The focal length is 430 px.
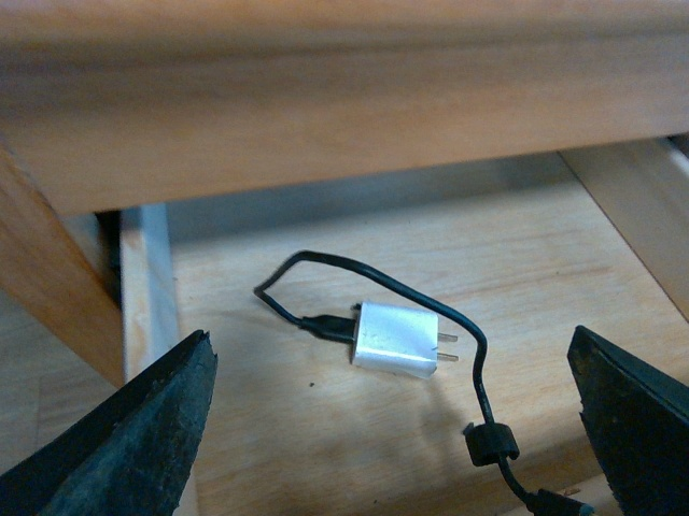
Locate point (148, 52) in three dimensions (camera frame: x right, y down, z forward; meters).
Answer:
(-0.048, -0.052, 0.105)

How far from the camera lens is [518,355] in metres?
0.28

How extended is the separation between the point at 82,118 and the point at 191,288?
0.16m

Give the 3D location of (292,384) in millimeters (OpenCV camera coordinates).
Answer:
(-31, 72, 256)

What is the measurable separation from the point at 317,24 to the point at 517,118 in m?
0.11

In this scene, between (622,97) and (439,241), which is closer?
(622,97)

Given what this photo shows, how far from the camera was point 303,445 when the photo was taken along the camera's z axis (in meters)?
0.24

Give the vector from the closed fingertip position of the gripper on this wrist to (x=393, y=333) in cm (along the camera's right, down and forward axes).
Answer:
(2.1, 2.1, 15.9)

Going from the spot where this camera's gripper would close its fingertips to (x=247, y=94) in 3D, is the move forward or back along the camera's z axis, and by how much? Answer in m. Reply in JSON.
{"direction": "forward", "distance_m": 0.031}

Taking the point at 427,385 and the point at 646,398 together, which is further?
the point at 427,385

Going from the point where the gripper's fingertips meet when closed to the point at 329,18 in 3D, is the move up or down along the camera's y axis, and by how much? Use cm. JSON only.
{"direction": "up", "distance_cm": 8.4}

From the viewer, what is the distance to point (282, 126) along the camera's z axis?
0.15 m

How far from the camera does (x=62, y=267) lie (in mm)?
179

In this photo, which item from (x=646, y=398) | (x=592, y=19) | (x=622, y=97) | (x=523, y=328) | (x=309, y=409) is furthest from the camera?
(x=523, y=328)

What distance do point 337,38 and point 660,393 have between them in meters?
0.11

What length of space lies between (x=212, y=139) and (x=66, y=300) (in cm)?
11.8

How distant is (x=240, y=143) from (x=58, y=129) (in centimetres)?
5.4

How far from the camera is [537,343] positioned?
290mm

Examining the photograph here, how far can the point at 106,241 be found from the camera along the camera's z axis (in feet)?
0.66

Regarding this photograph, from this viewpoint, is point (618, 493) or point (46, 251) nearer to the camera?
point (618, 493)

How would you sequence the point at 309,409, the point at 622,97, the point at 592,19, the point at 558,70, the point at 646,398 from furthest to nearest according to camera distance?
the point at 309,409, the point at 622,97, the point at 558,70, the point at 592,19, the point at 646,398

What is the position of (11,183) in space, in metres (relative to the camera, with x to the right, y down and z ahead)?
(-0.106, -0.026, 0.136)

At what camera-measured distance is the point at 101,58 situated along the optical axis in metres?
0.10

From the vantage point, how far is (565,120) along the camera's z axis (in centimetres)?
19.2

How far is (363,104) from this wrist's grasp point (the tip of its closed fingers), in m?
0.09

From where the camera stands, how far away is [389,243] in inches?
12.46

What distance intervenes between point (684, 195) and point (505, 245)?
0.12 m
